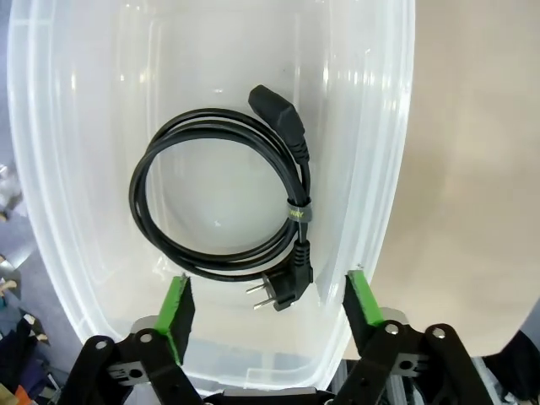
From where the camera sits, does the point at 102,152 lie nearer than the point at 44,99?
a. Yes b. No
b.
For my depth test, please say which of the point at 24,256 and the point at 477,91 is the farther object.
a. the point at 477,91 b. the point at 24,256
b.
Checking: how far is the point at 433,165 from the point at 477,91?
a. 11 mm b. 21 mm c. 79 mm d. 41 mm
c.
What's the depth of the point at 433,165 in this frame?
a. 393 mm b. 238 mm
b.
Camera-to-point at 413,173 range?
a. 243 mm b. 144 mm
a.
